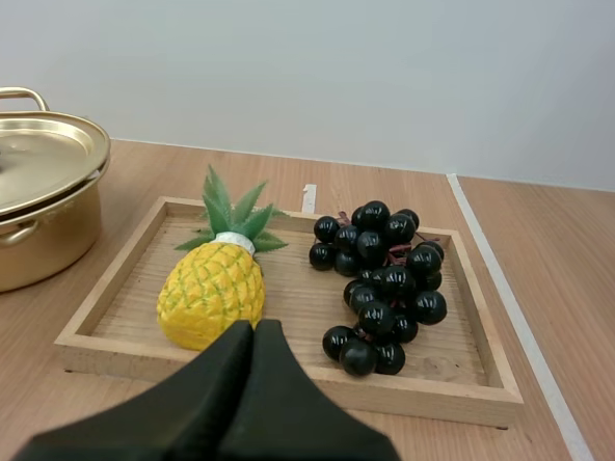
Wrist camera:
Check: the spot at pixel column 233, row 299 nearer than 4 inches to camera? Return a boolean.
false
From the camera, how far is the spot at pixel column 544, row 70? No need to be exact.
~40 centimetres
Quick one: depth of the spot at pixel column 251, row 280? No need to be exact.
~23 centimetres
